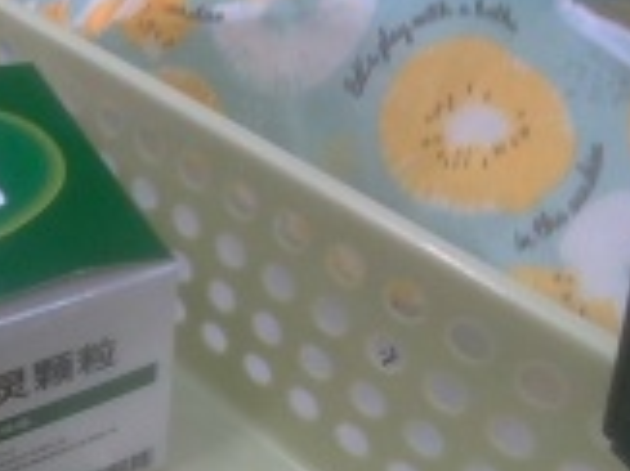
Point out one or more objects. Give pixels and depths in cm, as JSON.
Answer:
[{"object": "pale yellow perforated basket", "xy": [400, 353], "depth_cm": 18.8}]

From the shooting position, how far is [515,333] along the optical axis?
16.9 cm

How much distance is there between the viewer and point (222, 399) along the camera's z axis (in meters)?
0.23

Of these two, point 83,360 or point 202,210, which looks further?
point 202,210

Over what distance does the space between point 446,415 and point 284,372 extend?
4.4 cm

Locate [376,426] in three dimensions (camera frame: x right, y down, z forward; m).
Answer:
(0.013, 0.044, 0.202)

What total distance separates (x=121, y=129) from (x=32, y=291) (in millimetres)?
74

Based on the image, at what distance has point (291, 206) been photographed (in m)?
0.19

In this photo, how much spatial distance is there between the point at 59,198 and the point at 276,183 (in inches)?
1.90

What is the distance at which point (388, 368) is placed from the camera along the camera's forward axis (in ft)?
0.63

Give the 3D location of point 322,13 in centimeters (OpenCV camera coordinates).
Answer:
(0.1, -6.5, 25.2)

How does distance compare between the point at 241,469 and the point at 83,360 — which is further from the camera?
the point at 241,469

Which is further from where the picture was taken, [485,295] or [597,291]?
[597,291]

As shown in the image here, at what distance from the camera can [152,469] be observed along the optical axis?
0.685 ft

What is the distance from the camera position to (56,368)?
0.16 meters

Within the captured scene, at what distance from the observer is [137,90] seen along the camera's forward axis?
203mm

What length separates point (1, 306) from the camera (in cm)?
14.6

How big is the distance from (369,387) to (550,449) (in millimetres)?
41
